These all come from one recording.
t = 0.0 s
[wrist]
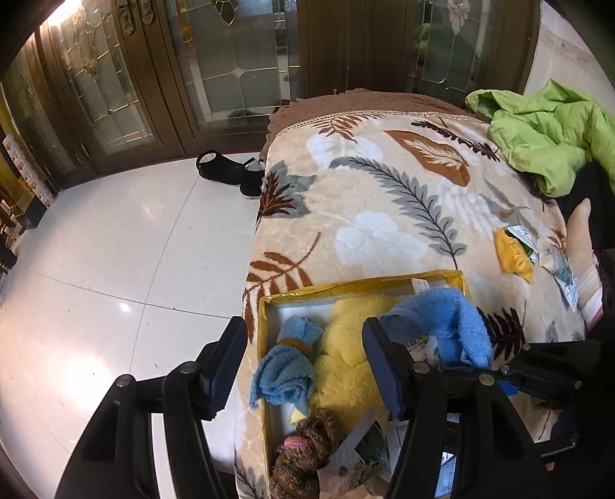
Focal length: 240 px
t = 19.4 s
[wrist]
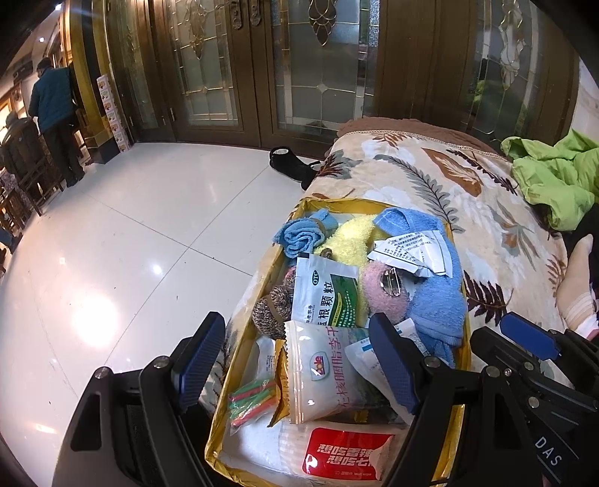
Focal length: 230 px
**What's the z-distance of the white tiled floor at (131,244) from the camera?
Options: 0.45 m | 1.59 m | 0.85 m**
0.85 m

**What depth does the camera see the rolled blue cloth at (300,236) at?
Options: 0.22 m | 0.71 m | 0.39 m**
0.22 m

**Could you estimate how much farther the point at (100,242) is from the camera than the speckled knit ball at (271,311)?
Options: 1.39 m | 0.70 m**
0.70 m

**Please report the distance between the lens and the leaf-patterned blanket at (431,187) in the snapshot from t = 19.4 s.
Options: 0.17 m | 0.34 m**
0.34 m

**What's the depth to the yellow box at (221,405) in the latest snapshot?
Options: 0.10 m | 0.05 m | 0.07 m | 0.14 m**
0.14 m

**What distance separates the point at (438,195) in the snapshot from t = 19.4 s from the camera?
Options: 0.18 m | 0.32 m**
0.32 m

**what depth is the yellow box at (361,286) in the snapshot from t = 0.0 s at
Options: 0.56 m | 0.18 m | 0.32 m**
0.18 m

